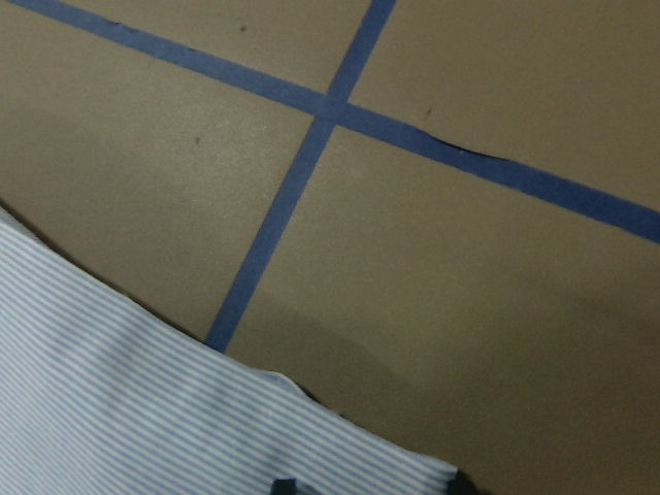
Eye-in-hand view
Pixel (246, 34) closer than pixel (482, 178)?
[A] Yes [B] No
B
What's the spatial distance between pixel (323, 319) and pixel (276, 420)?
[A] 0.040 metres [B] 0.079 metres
A
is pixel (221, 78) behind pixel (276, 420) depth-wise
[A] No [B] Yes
B
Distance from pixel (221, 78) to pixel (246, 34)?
0.024 metres
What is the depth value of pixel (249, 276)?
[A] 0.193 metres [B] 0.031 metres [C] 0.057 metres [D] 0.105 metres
A
